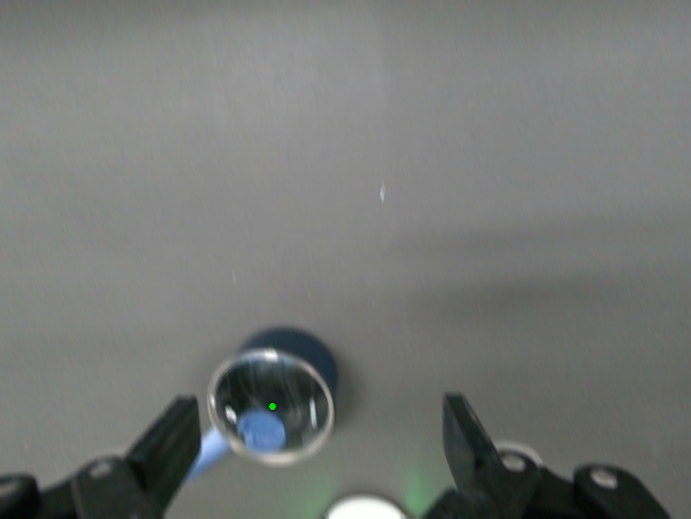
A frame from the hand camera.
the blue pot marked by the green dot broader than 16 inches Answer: no
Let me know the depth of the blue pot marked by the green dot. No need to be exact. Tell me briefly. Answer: Approximately 22 inches.
